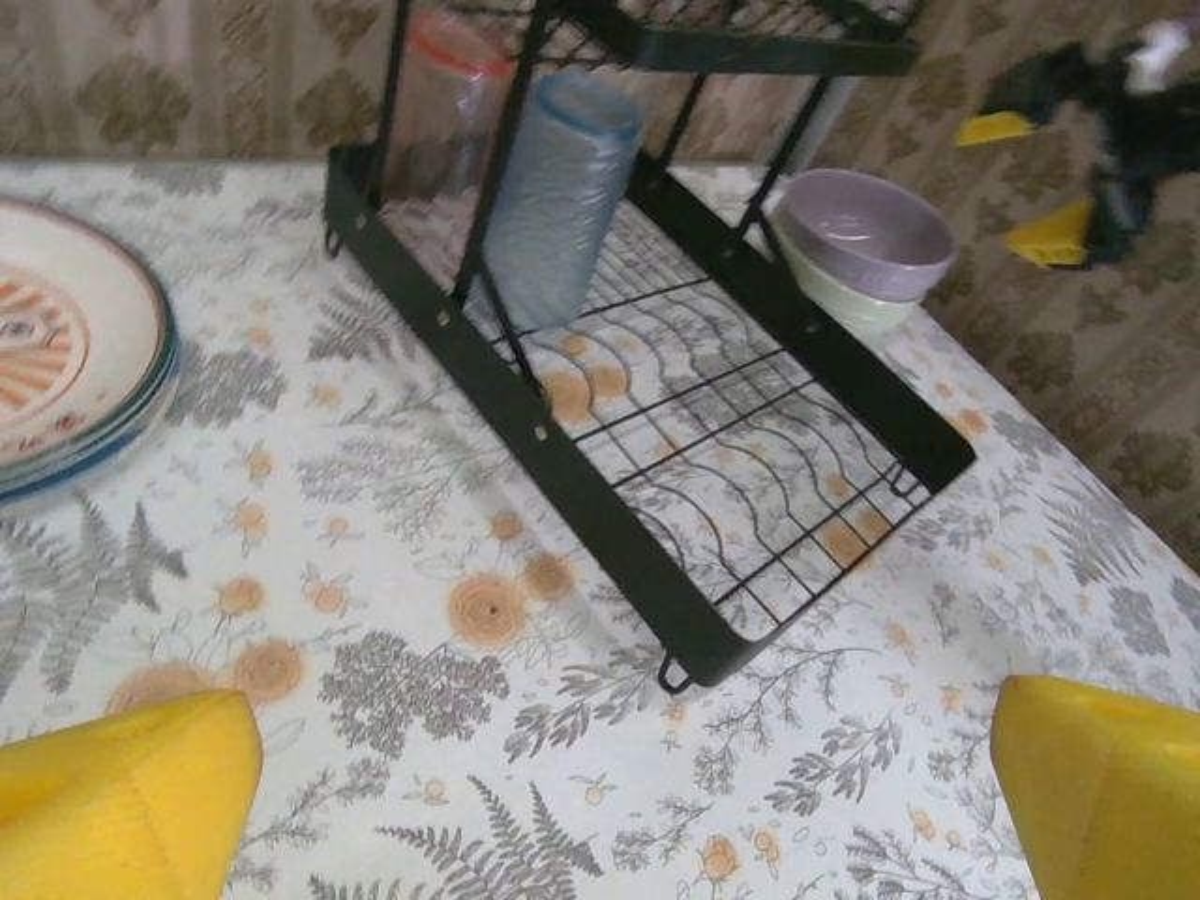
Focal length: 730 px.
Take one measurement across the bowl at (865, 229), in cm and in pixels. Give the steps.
True span ≈ 15.1 cm
Opposite edges: (784, 192), (945, 273)
Apparent span = √((945 − 784)² + (273 − 192)²) = 180 px
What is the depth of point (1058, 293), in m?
0.73
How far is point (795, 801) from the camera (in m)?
0.37
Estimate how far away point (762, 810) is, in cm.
36.1
